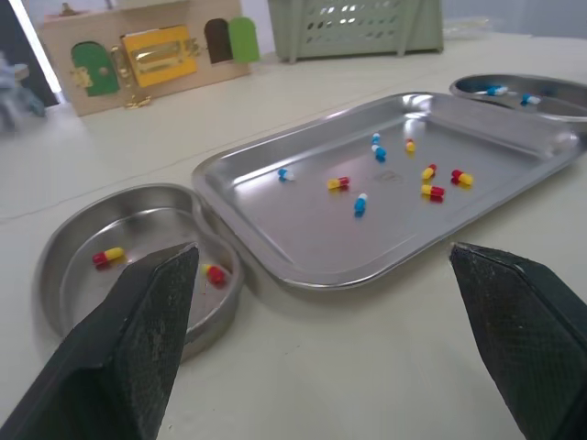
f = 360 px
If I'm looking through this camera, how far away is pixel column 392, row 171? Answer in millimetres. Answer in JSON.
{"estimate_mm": 321}
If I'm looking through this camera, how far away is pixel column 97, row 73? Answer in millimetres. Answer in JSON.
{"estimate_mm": 526}
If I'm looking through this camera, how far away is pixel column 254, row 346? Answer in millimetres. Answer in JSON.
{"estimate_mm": 187}
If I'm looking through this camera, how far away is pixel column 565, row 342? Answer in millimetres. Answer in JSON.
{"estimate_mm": 61}
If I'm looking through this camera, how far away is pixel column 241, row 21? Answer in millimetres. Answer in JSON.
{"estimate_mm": 585}
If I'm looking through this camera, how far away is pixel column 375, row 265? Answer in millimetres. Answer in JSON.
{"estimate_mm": 192}
